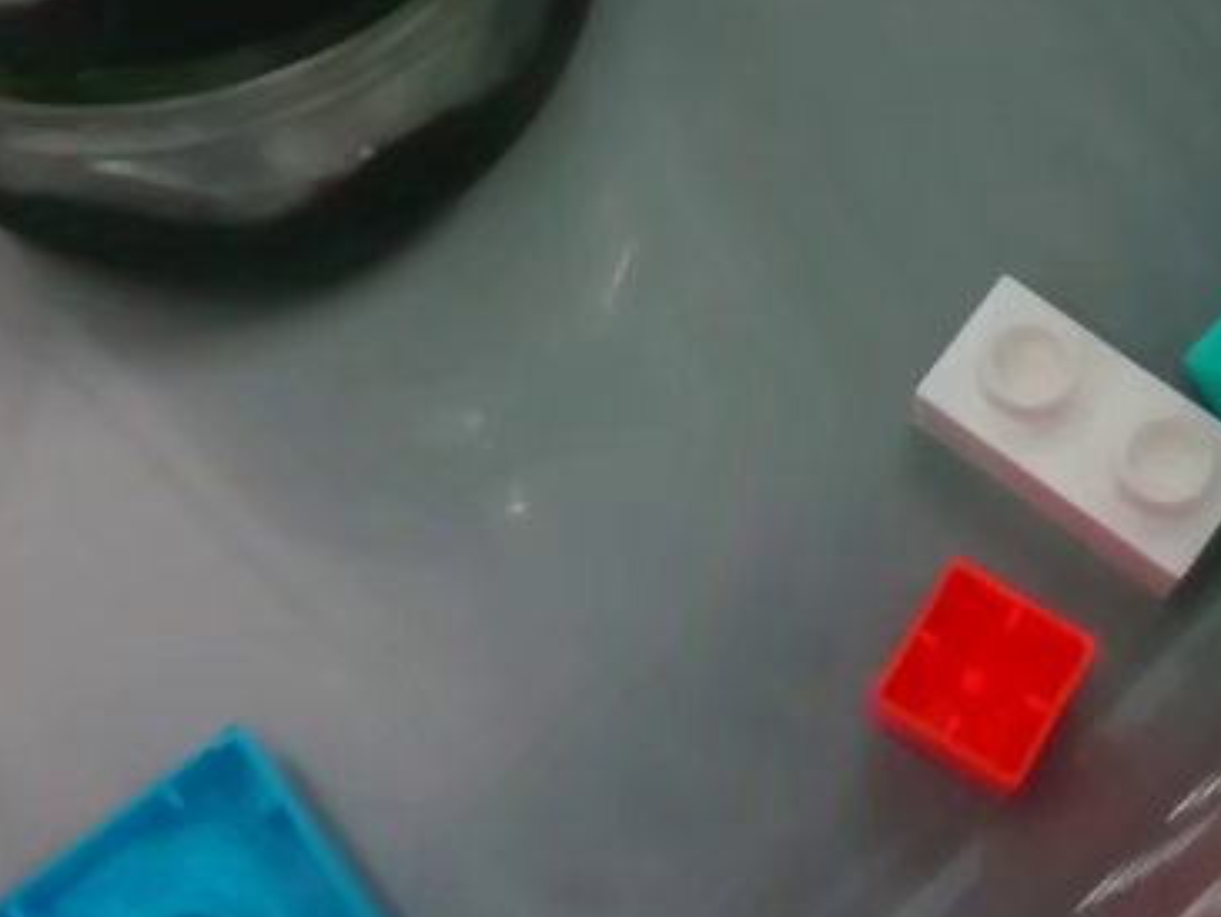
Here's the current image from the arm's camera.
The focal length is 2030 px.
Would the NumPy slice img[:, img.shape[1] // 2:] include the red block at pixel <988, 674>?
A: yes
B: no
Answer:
A
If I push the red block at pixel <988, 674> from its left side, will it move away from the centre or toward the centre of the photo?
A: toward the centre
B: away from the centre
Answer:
B
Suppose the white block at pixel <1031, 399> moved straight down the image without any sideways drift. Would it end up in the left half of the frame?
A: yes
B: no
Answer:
B
